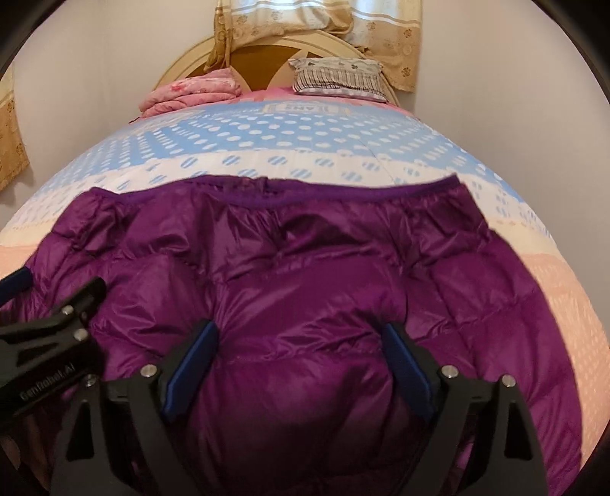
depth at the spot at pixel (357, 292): 11.1 cm
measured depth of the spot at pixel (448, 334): 10.6 cm
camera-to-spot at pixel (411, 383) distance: 7.0 cm
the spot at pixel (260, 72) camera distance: 117.5 cm
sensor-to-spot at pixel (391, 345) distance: 9.1 cm
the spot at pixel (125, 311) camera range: 9.3 cm
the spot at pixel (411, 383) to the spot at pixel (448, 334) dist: 5.6 cm
